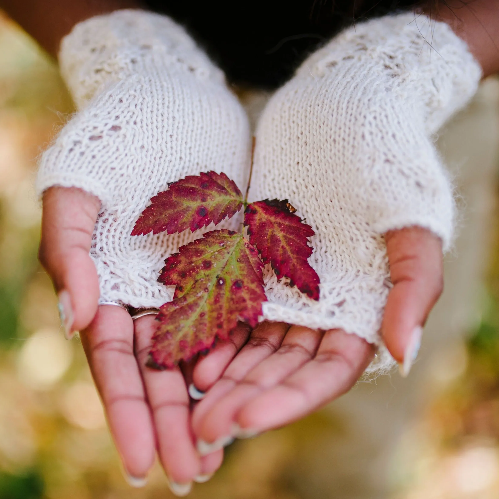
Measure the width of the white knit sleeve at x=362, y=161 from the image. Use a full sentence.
A grasp on the white knit sleeve at x=362, y=161 requires a jaw opening of about 0.095 m.
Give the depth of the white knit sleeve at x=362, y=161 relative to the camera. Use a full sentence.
The range from the camera to the white knit sleeve at x=362, y=161 is 0.263 m.
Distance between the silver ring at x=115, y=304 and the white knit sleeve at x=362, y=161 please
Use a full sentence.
From the silver ring at x=115, y=304 to the white knit sleeve at x=362, y=161 it is 0.126 m.
